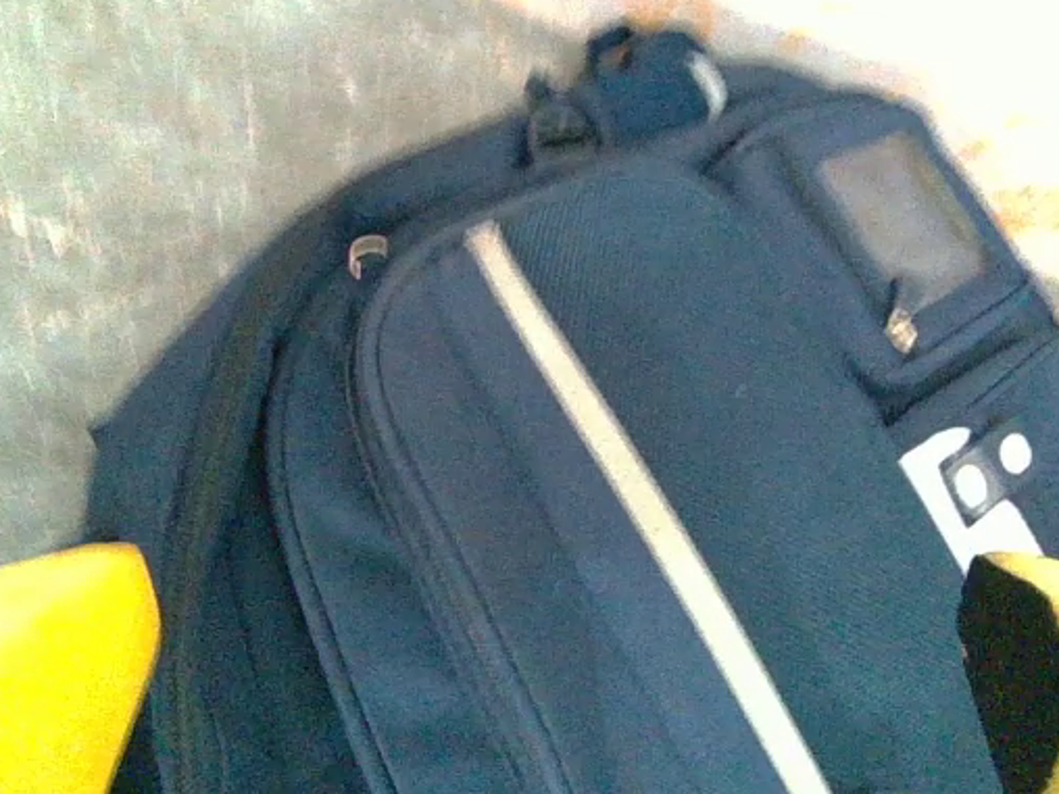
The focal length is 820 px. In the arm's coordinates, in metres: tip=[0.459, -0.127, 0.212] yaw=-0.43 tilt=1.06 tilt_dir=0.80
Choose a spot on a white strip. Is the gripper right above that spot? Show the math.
White strip: pixel (613, 461)
Where the gripper would land: (284, 680)
Error right in the picture: about 0.076 m
Error up in the picture: about 0.057 m
Picture right, in the arm's axes = (cos(yaw), sin(yaw)) = (cos(-0.43), sin(-0.43)) = (0.909, -0.417)
Picture up, in the arm's axes = (-sin(yaw), cos(yaw)) = (0.417, 0.909)
Move = error right * picture right + error up * picture up = 0.076 * (0.909, -0.417) + 0.057 * (0.417, 0.909) = (0.093, 0.020) m
Target = tip + move = (0.459, -0.127) + (0.093, 0.020) = (0.552, -0.107) m
Distance to move = sqrt(0.093^2 + 0.020^2) = 0.095 m
Lined up (within 0.02 m)? 0.095 >= 0.02, so no
